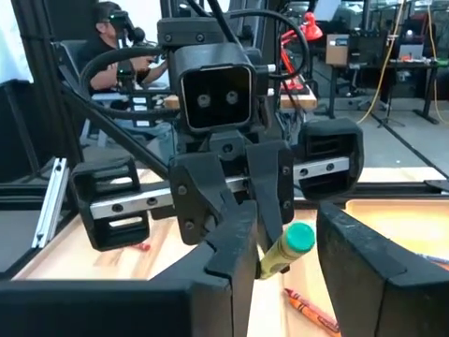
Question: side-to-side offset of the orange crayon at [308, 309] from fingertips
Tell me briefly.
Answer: Estimate: 41 millimeters to the right.

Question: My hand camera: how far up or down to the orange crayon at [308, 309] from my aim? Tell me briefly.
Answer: 230 millimeters down in the tool frame.

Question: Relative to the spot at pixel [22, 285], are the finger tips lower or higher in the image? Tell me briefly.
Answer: In the image, the finger tips appear higher than the spot at pixel [22, 285].

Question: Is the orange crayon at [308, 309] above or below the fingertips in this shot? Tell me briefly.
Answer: In the shot, the orange crayon at [308, 309] is below the fingertips.

